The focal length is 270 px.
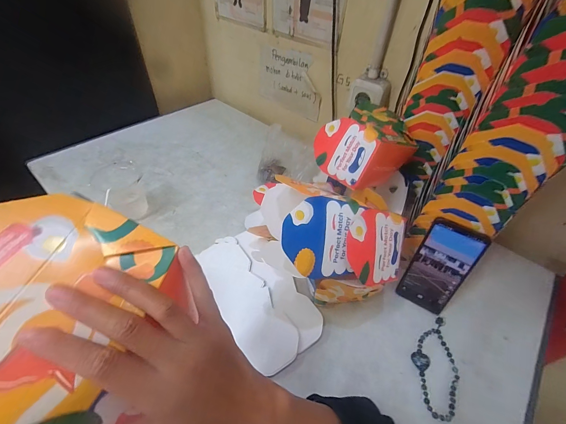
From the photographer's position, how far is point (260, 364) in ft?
1.294

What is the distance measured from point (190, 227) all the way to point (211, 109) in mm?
552

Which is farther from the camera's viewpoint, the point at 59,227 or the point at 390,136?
the point at 390,136

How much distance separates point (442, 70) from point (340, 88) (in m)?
0.334

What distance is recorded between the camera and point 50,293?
0.150 metres

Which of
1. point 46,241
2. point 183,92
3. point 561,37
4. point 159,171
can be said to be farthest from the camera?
point 183,92

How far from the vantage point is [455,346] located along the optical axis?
0.442 metres

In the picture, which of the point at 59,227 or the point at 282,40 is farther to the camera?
the point at 282,40

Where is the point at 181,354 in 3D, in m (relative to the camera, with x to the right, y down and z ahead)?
(-0.060, 0.084, 0.163)

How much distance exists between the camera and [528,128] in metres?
0.304

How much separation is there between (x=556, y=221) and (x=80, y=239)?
2.593 ft

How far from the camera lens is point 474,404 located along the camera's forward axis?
1.258 ft

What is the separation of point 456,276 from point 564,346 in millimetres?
358

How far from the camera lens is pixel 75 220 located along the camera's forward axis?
17.7cm

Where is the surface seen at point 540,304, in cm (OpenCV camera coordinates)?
(46.1, 16.7, 49.2)

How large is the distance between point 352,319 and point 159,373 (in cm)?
37.4

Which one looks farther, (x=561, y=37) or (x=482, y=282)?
(x=482, y=282)

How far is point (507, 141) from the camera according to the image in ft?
1.059

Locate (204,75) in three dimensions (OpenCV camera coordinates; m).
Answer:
(-0.300, -0.520, 1.044)

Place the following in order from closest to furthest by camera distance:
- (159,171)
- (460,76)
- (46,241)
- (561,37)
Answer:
1. (46,241)
2. (561,37)
3. (460,76)
4. (159,171)

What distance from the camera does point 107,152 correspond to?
2.442 ft

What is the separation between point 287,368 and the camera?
395mm

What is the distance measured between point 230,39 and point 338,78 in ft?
1.434
